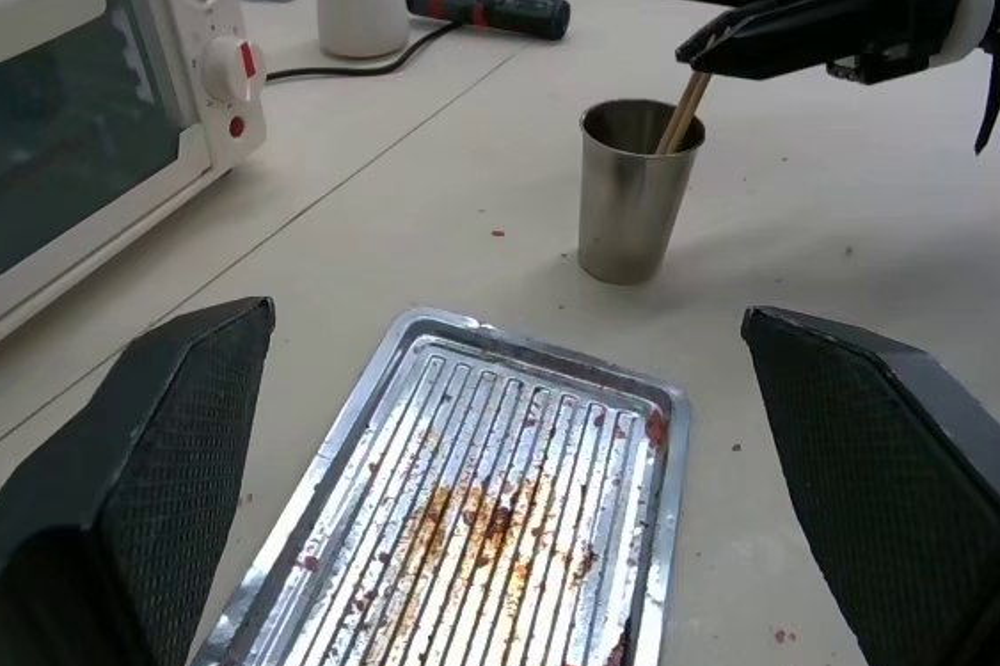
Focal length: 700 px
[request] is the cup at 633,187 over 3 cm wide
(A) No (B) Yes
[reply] B
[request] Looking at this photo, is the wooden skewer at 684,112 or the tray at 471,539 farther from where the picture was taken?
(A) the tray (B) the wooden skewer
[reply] B
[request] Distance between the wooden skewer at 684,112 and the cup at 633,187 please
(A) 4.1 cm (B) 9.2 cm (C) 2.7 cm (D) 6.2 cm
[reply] A
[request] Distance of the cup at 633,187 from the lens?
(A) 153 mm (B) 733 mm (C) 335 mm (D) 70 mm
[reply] C
